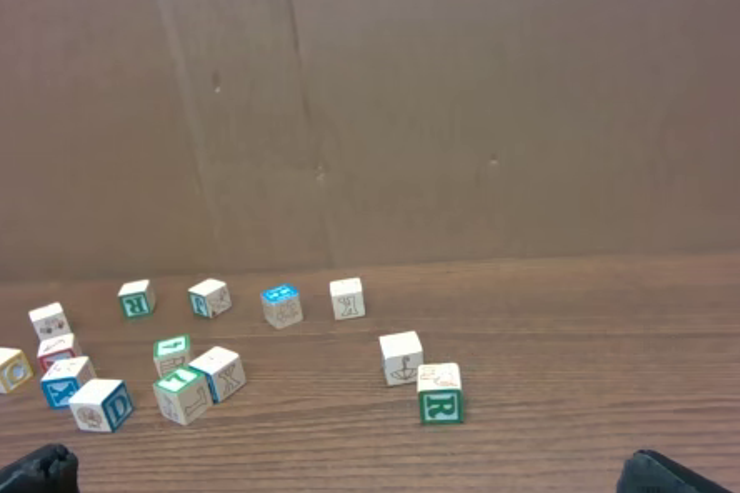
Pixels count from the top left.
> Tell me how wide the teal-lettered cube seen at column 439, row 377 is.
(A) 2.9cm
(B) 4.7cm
A
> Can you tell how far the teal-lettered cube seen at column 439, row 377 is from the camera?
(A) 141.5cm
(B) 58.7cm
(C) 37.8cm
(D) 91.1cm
C
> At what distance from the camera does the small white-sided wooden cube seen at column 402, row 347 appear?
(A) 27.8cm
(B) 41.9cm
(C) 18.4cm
B
